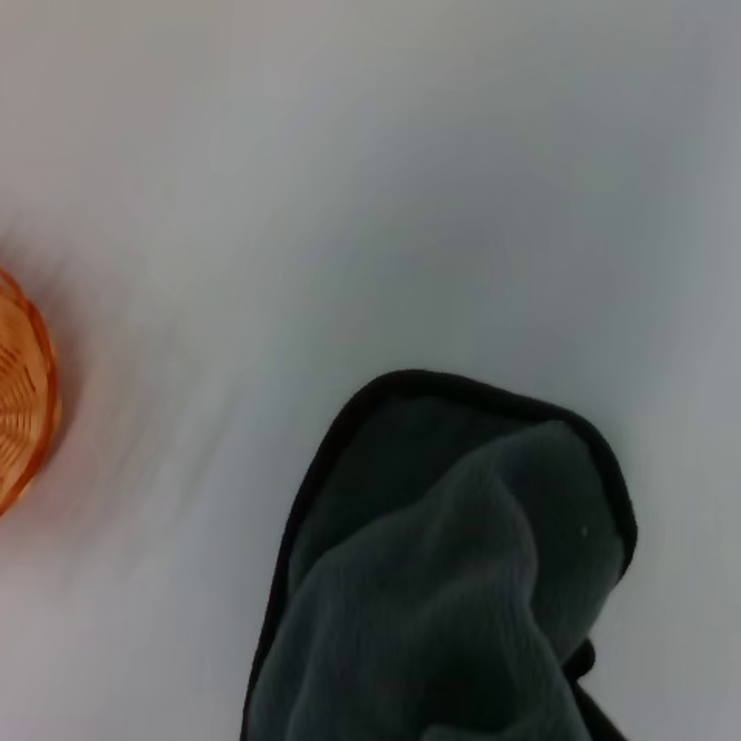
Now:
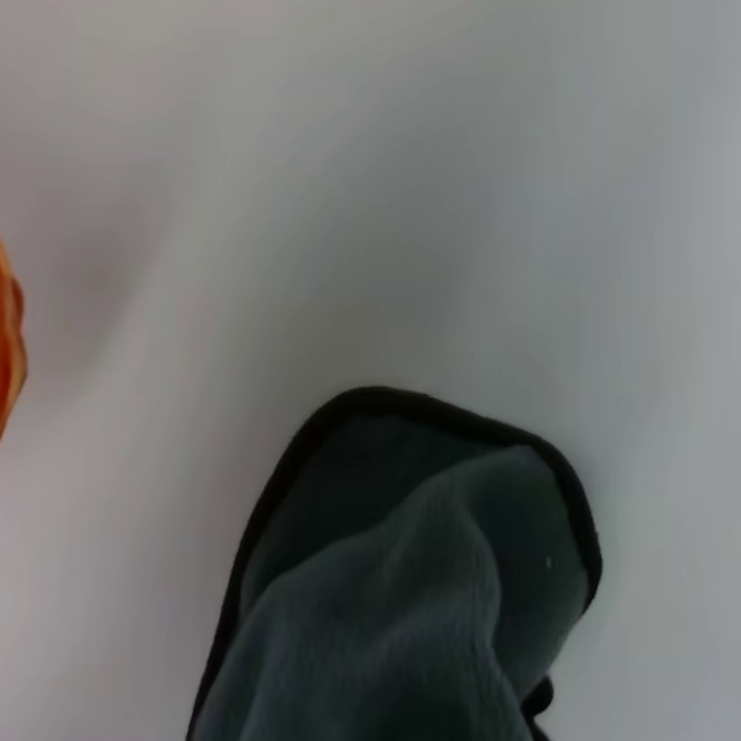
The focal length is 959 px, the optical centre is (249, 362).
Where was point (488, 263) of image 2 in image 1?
[515, 246]
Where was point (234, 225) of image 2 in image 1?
[269, 220]
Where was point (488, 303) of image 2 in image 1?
[517, 285]
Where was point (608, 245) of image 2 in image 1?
[632, 223]
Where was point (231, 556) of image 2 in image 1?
[278, 536]
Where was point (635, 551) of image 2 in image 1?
[668, 518]
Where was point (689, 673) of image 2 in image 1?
[725, 634]
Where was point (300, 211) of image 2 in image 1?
[332, 203]
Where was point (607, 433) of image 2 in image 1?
[637, 406]
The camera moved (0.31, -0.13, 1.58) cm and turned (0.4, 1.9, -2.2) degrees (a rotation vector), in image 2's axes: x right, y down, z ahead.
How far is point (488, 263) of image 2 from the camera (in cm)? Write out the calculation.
Same point in image 1: (515, 246)
Lens distortion: small
Without the rotation = (515, 246) rotated by (-0.4, -1.9, 2.2) degrees = (485, 263)
Shift in x = 485 - 488 = -3 px, too small to triangulate
Depth ≈ 33.7 cm
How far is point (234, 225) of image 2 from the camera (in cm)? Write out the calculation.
Same point in image 1: (269, 220)
Lens distortion: small
Without the rotation = (269, 220) rotated by (-0.4, -1.9, 2.2) degrees = (242, 227)
Shift in x = 242 - 234 = 8 px, too small to triangulate
Depth ≈ 34.8 cm
